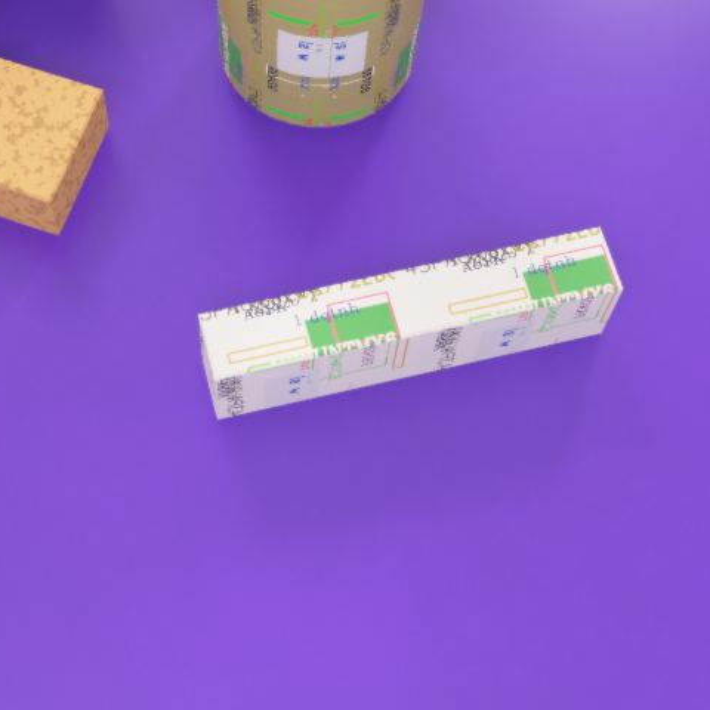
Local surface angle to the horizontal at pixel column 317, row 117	90°
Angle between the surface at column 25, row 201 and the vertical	1°
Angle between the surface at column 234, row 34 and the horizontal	90°
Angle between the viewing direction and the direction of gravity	23°
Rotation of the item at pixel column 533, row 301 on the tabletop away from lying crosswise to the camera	15°
